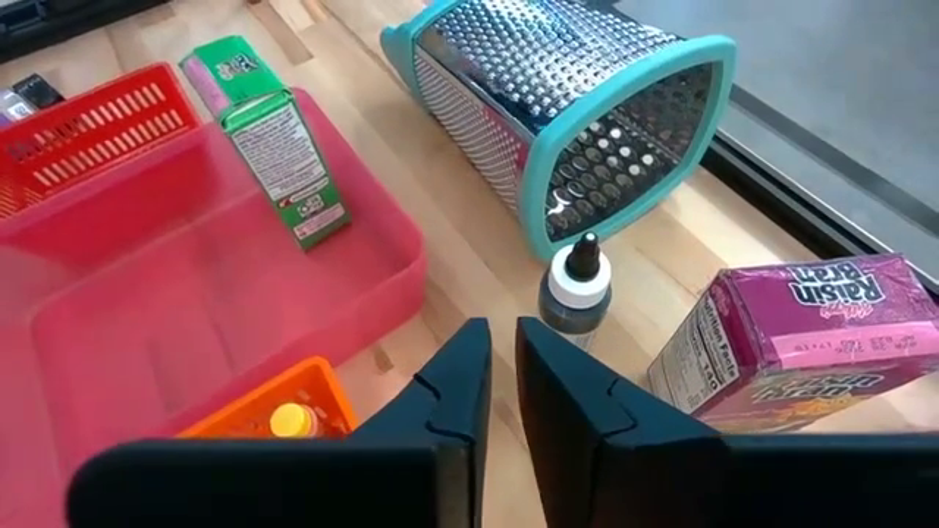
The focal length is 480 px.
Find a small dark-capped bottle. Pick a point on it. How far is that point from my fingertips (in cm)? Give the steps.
Where the fingertips would meet: at (512, 342), depth ≈ 10.9 cm
Small dark-capped bottle: at (574, 286), depth ≈ 21.2 cm
Forward = object depth - fingertip depth = 21.2 - 10.9 = 10.3 cm
Right of the fingertips ≈ 3.7 cm
Down from the fingertips ≈ -0.7 cm
Straight-line distance = sqrt(forward^2 + right^2 + down^2) = sqrt(10.3^2 + 3.7^2 + (-0.7)^2) = 11.0 cm
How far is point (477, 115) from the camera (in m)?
0.300
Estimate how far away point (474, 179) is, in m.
0.370
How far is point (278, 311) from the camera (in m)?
0.321
